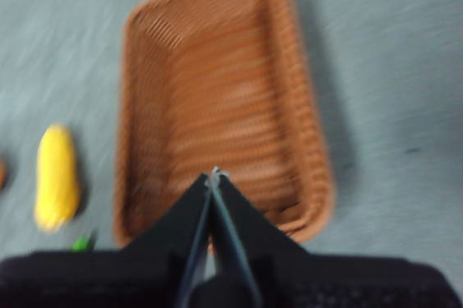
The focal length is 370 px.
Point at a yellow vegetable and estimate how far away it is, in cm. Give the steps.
Pixel: (58, 175)
Edge pixels: (37, 177), (78, 179)
Apparent span = √((78 − 37)² + (179 − 177)²) = 41 px
Real span ≈ 4.7 cm
Depth = focal length × real span / apparent span = 370 × 4.7 / 41 = 42.4 cm
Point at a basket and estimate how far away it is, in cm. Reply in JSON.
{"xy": [222, 95], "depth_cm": 39.6}
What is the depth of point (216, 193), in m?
0.11
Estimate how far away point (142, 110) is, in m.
0.39
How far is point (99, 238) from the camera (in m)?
0.41
